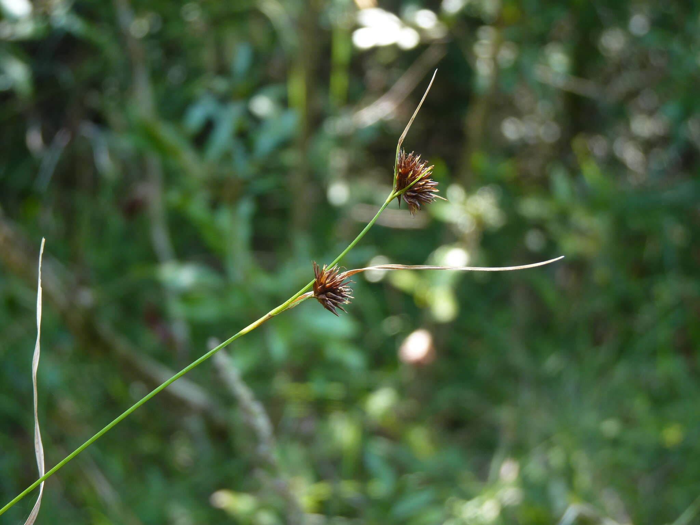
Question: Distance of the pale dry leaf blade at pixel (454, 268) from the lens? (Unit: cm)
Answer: 21.6

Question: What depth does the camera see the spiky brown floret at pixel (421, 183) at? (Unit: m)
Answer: 0.234

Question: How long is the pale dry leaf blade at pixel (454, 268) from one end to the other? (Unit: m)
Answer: 0.049

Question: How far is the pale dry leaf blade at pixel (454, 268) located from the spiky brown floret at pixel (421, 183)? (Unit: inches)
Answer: 1.1

